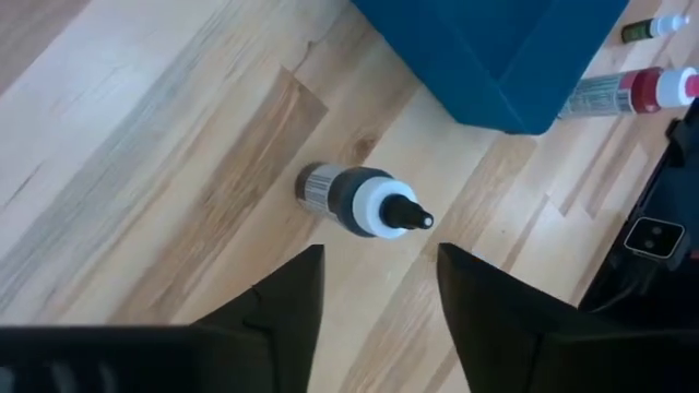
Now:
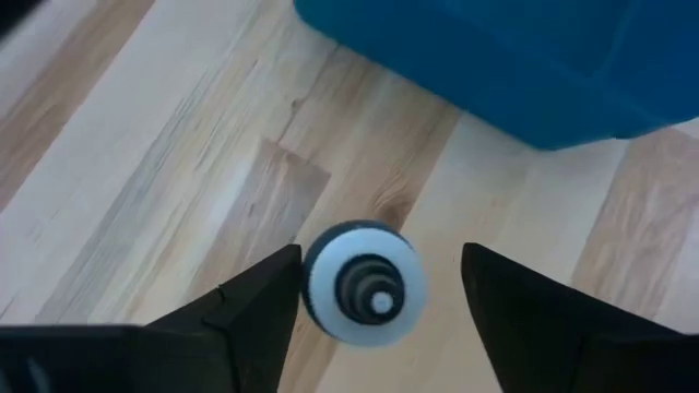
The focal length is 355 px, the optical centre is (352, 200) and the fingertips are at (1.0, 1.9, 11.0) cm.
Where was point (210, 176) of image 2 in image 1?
[236, 86]
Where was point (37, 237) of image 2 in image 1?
[64, 111]
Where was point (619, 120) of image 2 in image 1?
[507, 122]
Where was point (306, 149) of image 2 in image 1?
[313, 84]
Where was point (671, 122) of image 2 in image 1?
[532, 134]
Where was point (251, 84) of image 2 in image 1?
[277, 17]
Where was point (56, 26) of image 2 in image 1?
out of view
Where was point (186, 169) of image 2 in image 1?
[216, 76]
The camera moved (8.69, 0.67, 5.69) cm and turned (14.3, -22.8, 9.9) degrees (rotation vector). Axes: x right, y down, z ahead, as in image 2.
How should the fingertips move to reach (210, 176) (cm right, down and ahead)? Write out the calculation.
Match in image 1: (236, 86)
Lens distortion: small
Without the rotation = (236, 86) rotated by (-14.3, 22.8, -9.9) degrees = (374, 190)
Shift in x = 374 - 210 = 164 px
Pixels from centre = 374 - 352 = 22 px
Depth = (focal length · move right - pixels from centre · move ahead) / shift = (355 · 8.69 - 22 · 5.69) / 164 = (3084.95 - 125.18) / 164 = 2959.77 / 164 = 18.0 cm
Right of the camera = (x - centre x) · depth / focal length = (210 - 352) · 18.0 / 355 = -7.2 cm
Down from the camera = (y - centre y) · depth / focal length = (176 - 200) · 18.0 / 355 = -1.2 cm
From the fingertips = (right, down, depth) - fingertips = (-7.2, -1.2, 18.0) - (1.0, 1.9, 11.0) = (-8.2, -3.1, 7.0) cm
Between the fingers? no
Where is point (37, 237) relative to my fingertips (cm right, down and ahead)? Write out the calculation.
Match in image 1: (64, 111)
Lens distortion: small
Without the rotation = (64, 111) rotated by (-14.3, 22.8, -9.9) degrees = (249, 240)
Shift in x = 249 - 37 = 212 px
Pixels from centre = 249 - 352 = -103 px
Depth = (focal length · move right - pixels from centre · move ahead) / shift = (355 · 8.69 - (-103) · 5.69) / 212 = (3084.95 - (-586.07)) / 212 = 3671.02 / 212 = 17.3 cm
Right of the camera ≈ -15.6 cm
Down from the camera ≈ 1.9 cm
From the fingertips = (right, down, depth) - fingertips = (-15.6, 1.9, 17.3) - (1.0, 1.9, 11.0) = (-16.6, 0.0, 6.3) cm
Between the fingers? no
